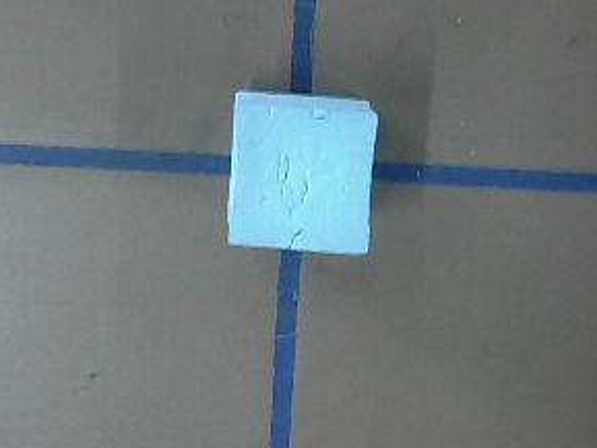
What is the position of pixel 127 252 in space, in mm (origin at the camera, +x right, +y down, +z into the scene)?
(-82, 14, 460)

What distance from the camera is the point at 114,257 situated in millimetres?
460

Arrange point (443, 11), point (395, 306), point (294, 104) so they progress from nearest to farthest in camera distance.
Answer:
point (294, 104), point (443, 11), point (395, 306)

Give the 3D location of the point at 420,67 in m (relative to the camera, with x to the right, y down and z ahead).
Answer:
(0.056, -0.073, 0.443)

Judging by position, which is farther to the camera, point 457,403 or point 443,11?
point 457,403

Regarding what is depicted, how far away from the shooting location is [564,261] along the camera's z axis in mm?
469

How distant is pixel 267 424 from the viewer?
0.48 meters

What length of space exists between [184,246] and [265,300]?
4.7 cm

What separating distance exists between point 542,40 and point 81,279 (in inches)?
9.63

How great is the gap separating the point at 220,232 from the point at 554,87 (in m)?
0.17

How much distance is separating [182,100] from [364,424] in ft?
0.61

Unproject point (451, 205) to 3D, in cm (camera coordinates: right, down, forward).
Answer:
(7.3, -0.9, 46.0)

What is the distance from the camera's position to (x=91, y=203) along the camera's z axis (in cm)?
45.4

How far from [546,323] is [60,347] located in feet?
0.78

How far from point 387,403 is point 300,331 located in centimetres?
5.8

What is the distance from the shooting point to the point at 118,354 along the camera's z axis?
1.549ft

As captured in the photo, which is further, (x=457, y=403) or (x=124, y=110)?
(x=457, y=403)

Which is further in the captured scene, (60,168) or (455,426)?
(455,426)

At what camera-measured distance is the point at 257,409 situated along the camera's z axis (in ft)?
1.58

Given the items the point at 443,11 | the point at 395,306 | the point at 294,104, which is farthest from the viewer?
the point at 395,306

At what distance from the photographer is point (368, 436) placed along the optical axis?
0.49 meters

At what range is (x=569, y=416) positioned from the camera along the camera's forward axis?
488mm

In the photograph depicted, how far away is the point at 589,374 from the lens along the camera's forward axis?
0.48 m
